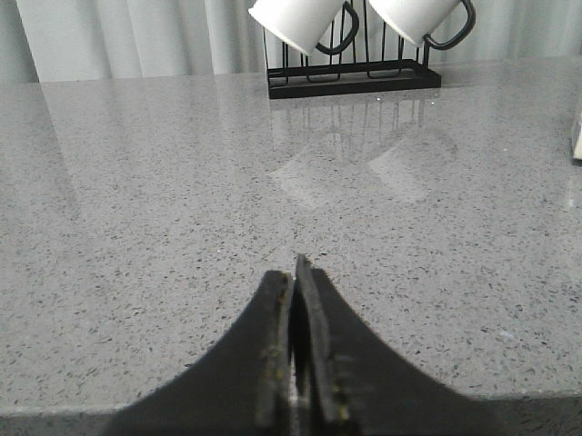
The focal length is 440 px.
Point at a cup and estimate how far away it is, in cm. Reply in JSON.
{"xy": [413, 18], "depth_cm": 52.7}
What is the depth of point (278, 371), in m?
0.071
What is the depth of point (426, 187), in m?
0.331
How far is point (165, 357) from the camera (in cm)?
19.9
